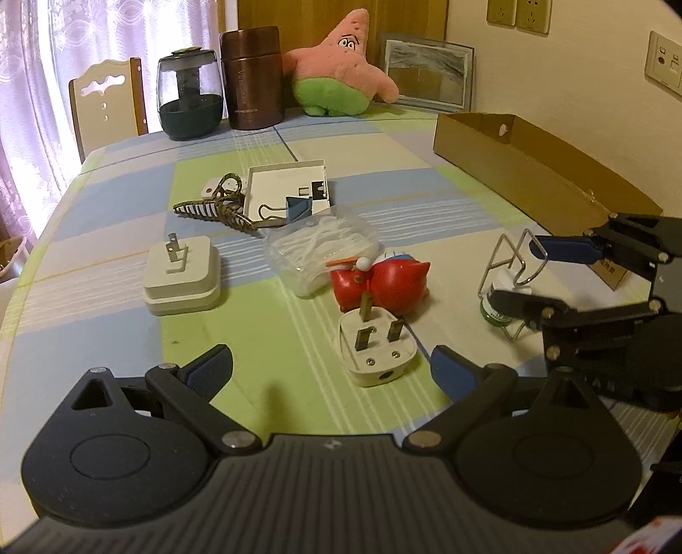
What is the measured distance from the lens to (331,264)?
22.8cm

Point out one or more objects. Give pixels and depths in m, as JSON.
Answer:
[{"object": "white three-pin plug", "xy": [377, 347], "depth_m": 0.188}]

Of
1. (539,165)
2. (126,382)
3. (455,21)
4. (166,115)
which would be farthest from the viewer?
(455,21)

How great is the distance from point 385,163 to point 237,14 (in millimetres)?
432

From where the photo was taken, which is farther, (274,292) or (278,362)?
(274,292)

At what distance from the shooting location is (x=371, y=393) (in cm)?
18.5

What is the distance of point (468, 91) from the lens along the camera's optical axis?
0.580m

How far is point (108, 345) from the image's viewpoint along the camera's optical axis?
196 mm

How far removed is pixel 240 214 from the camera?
11.49 inches

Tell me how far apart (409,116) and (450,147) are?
222 mm

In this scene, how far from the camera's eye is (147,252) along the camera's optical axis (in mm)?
276

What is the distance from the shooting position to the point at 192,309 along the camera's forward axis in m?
0.223

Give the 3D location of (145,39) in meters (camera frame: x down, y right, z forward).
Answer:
(-1.006, -0.812, 0.929)

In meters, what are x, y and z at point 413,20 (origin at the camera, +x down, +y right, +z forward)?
(-0.584, 0.191, 0.556)

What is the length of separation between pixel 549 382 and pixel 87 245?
1.317 feet

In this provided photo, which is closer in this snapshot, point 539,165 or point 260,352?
point 260,352

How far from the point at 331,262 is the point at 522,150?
49.5cm

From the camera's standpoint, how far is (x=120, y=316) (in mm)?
217
